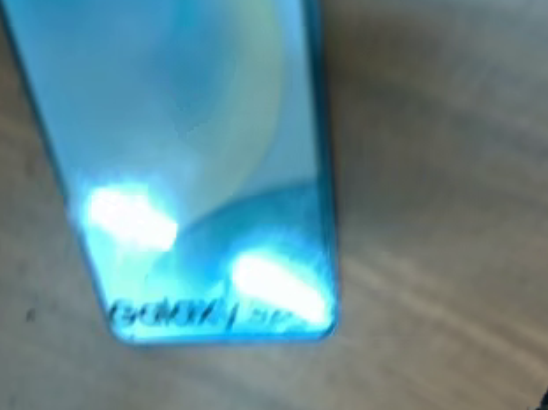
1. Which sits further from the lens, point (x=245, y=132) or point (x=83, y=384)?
point (x=83, y=384)
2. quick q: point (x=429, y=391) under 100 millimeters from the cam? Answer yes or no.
no
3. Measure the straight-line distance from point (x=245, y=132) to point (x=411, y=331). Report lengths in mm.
89
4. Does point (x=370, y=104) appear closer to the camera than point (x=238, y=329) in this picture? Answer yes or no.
yes
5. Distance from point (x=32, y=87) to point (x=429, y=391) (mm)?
159
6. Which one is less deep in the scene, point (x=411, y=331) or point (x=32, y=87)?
point (x=32, y=87)
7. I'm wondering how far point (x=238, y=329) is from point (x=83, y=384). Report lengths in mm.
75
